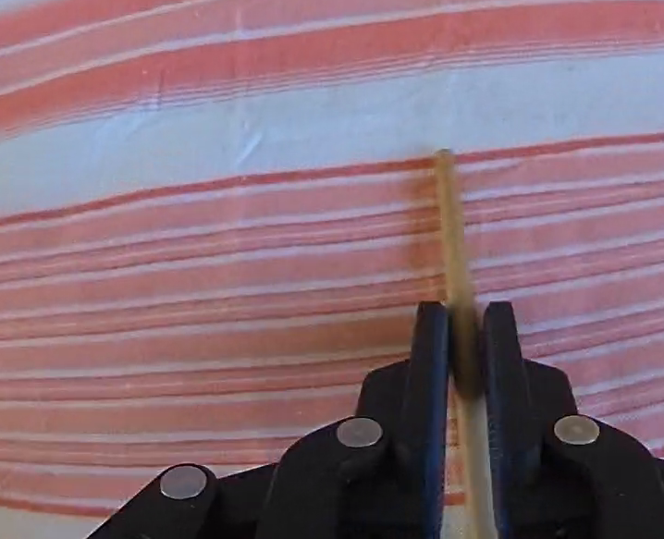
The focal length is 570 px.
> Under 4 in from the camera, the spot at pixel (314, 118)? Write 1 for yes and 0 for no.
0
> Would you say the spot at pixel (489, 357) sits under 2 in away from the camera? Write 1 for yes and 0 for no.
0
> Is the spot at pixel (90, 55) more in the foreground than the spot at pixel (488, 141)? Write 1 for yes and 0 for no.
0
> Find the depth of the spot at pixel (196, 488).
Estimated at 3.0 in.
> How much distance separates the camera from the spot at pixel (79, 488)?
Maybe 5.1 in.
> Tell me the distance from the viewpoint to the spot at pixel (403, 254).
Roughly 5.1 in.
